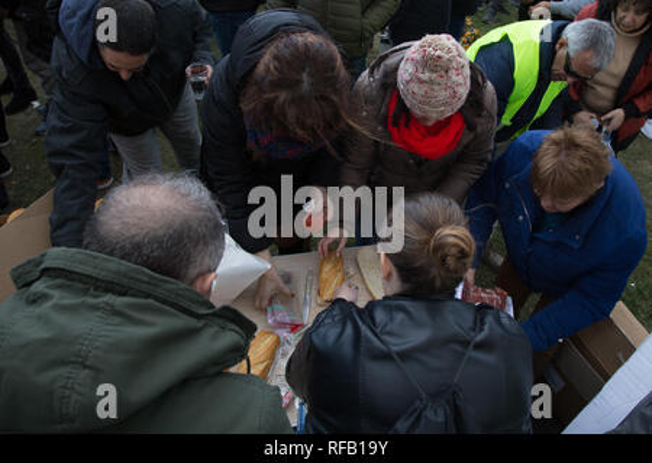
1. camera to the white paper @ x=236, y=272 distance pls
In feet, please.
Approximately 4.3 feet.
